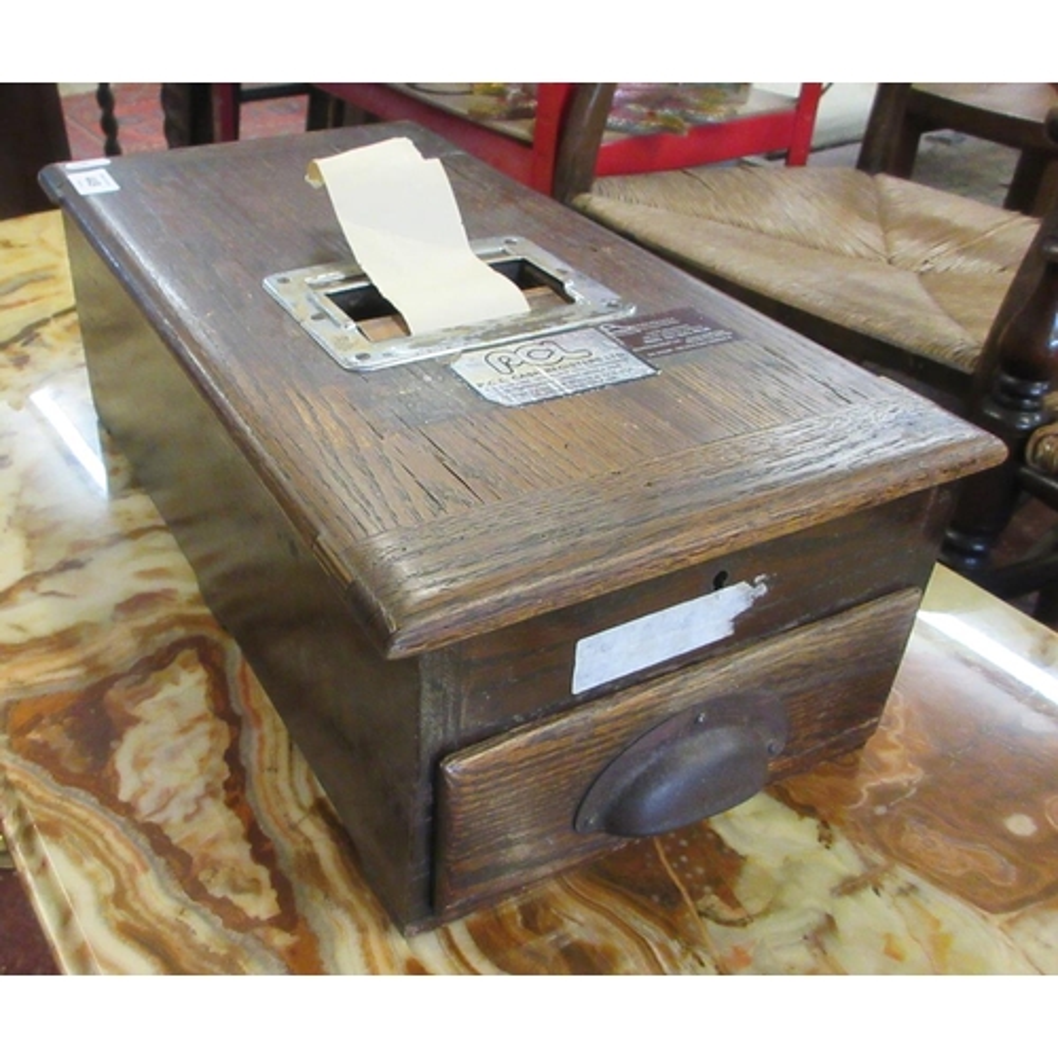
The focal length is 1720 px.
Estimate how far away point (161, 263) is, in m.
0.818
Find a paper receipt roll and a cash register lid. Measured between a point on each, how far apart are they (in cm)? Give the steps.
Paper receipt roll: at (413, 238), depth ≈ 82.6 cm
Cash register lid: at (466, 455), depth ≈ 68.8 cm
Gap across the image ≈ 11.5 cm
Depth gap = 82.6 − 68.8 = 13.8 cm
Straight-line distance = √(gap across the image² + depth gap²) = √(11.5² + 13.8²) = 18.0 cm
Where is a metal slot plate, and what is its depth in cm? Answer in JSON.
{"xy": [447, 341], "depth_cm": 76.7}
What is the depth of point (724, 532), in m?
0.653
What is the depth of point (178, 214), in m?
0.874
